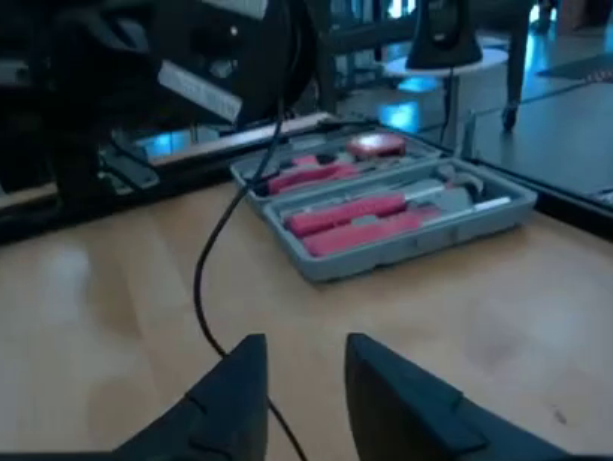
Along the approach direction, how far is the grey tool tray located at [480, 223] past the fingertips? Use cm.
around 27.4 centimeters
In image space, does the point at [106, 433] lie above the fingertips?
no
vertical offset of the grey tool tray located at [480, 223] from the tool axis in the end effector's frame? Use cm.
down 4.3 centimeters
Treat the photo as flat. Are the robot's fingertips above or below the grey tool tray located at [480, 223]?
below
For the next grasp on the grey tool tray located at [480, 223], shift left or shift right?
right
